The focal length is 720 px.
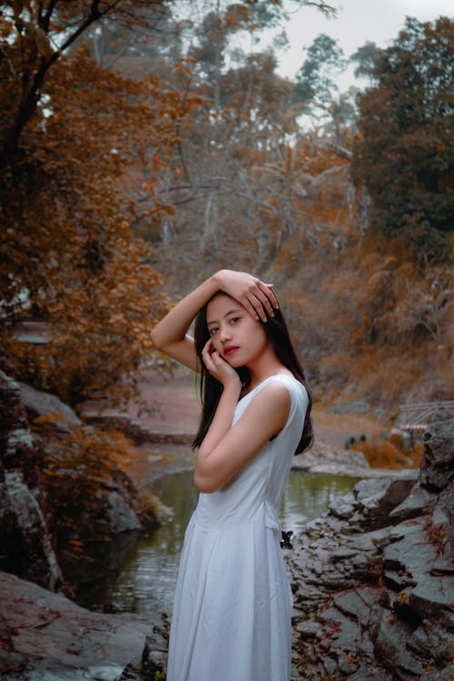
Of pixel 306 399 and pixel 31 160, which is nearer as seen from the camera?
pixel 306 399

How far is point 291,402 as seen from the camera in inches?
72.4

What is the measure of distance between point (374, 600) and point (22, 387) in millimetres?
5742

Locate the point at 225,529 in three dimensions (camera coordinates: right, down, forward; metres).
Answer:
(0.00, 0.48, 1.81)

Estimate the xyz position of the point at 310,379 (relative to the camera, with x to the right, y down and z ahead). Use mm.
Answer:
(2264, 1052, 19609)

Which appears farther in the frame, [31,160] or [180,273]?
[180,273]

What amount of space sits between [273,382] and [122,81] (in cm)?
595

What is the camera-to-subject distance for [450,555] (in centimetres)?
305

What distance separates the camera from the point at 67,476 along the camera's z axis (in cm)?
606

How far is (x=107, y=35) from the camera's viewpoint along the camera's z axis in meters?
25.1

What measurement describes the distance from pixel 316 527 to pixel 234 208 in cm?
1651

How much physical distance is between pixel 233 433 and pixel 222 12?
6650mm

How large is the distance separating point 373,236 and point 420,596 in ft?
56.8

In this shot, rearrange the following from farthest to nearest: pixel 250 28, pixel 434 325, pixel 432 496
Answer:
pixel 434 325 > pixel 250 28 > pixel 432 496

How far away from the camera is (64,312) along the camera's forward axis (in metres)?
6.80

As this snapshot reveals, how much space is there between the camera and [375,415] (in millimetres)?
16203

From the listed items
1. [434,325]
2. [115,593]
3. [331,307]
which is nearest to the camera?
[115,593]

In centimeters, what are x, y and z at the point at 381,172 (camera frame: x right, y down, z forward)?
(359, -391, 1670)

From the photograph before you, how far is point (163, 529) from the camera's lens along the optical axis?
24.9 ft

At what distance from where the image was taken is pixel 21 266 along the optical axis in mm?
5930

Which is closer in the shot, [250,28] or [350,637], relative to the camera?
[350,637]

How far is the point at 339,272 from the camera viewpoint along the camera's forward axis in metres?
21.1

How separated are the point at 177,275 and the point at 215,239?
2763 millimetres
